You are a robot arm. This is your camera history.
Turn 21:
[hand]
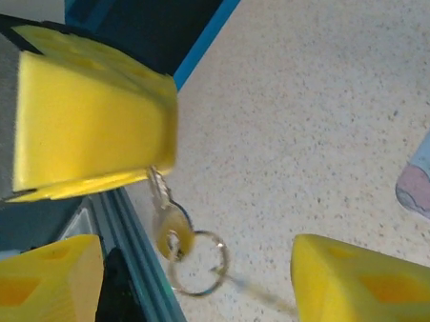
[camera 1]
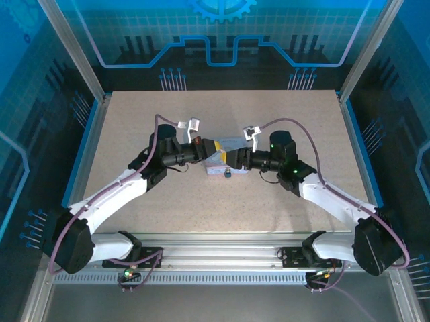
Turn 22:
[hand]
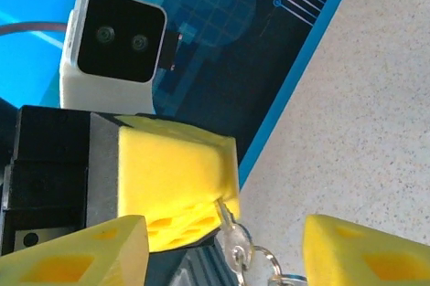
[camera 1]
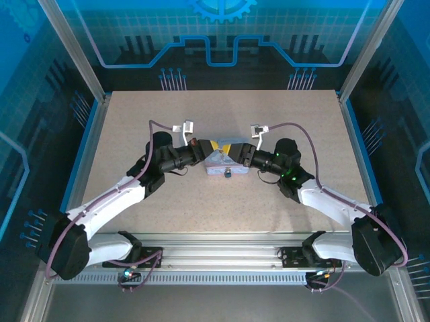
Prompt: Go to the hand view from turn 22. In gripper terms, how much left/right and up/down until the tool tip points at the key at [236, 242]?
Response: 0.004 m right; 0.012 m down

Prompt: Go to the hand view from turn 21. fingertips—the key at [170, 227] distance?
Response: 0.012 m

